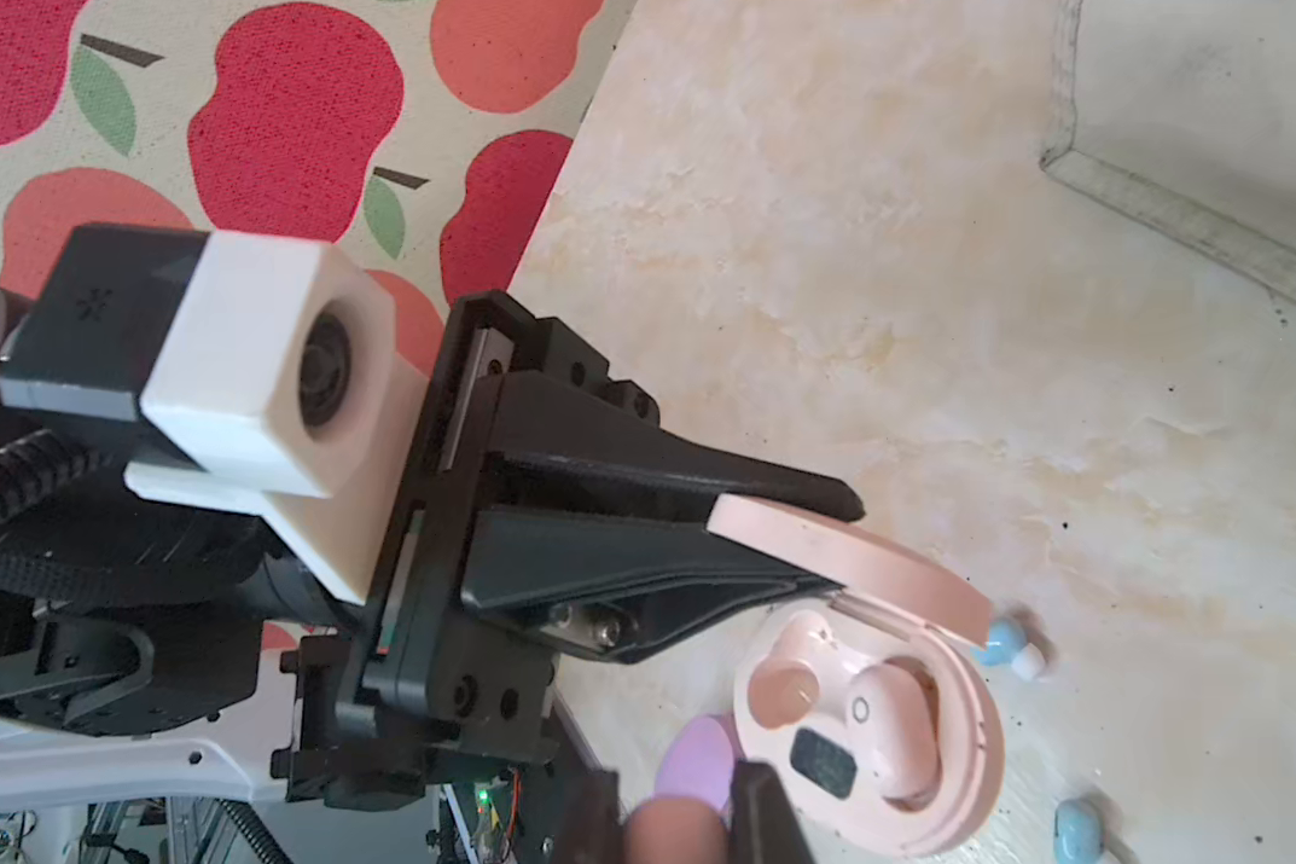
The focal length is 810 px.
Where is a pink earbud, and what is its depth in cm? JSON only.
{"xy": [890, 715], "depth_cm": 15.1}
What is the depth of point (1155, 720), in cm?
27.8
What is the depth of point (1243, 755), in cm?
25.8
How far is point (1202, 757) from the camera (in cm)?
26.6
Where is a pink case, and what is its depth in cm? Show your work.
Pixel: (906, 614)
Edges: (844, 525), (889, 855)
Size in pixels = √((889 − 844)² + (855 − 525)²) = 333 px
True size ≈ 6.2 cm
Depth = focal length × true size ÷ size in pixels = 810 × 6.2 ÷ 333 = 15.1 cm
